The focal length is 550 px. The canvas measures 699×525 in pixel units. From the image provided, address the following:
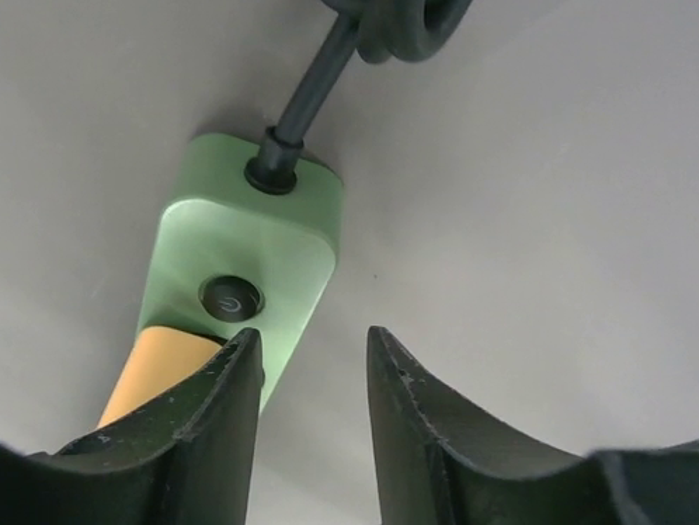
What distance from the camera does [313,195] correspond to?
141 mm

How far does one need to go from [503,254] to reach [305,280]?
65 mm

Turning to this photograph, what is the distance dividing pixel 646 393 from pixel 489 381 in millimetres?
58

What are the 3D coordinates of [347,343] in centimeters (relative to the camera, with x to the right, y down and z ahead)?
(-0.1, 2.9, 20.1)

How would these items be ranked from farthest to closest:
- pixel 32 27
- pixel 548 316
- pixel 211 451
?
1. pixel 548 316
2. pixel 32 27
3. pixel 211 451

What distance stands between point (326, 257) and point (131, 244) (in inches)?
3.08

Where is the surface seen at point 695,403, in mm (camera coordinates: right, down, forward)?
(128, 52, 207)

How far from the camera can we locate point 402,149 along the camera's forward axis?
0.15 metres

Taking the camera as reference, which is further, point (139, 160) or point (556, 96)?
point (139, 160)

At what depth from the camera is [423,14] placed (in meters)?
0.10

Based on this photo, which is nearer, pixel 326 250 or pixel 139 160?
pixel 326 250

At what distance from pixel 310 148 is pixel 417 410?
3.37 inches

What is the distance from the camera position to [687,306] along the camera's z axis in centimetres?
17.7

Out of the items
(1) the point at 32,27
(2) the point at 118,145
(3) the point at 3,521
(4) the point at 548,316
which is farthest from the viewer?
(4) the point at 548,316

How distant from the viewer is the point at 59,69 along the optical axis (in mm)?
141

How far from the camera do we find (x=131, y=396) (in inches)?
5.57

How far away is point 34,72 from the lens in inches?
5.58

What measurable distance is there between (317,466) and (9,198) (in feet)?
0.57

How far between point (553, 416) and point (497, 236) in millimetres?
95

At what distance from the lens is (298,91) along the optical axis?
0.13m

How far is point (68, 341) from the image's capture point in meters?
0.21

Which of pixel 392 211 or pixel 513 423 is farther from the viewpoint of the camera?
pixel 513 423

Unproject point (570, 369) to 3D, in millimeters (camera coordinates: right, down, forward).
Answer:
(80, 39, 201)
